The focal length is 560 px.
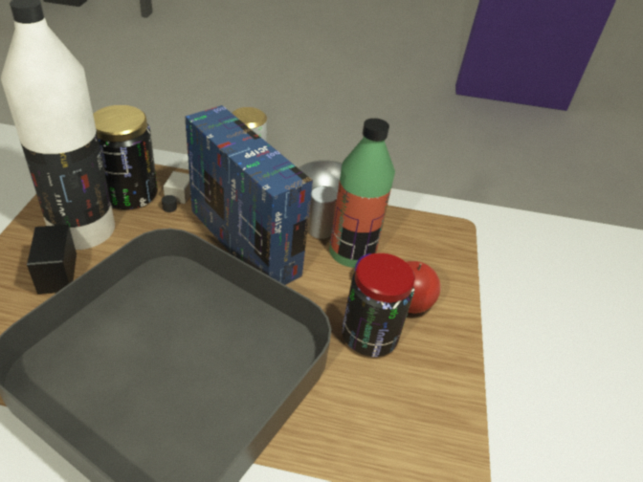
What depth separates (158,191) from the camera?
2.782 ft

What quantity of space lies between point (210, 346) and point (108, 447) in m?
0.153

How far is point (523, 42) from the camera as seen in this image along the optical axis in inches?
98.99

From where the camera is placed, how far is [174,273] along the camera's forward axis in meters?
0.723

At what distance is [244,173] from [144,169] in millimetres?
210

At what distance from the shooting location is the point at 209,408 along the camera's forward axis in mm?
588

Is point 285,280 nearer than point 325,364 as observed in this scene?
No

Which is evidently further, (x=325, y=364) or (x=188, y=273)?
(x=188, y=273)

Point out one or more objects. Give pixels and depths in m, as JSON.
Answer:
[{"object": "jar", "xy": [126, 156], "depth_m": 0.745}, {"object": "cap", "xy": [168, 203], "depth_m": 0.805}, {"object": "bottle", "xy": [363, 196], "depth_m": 0.686}]

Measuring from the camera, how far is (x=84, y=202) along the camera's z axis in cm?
69.8

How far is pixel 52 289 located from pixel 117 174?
18.0cm

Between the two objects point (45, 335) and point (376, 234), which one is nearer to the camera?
point (45, 335)

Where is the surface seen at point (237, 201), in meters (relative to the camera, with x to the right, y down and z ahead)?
(-0.103, -0.049, 0.684)

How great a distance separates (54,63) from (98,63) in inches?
89.90

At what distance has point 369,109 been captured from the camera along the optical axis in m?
2.542

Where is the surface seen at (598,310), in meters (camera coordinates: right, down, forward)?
(0.364, 0.091, 0.758)

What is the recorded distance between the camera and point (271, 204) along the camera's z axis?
0.619 metres

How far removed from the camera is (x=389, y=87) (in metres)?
2.716
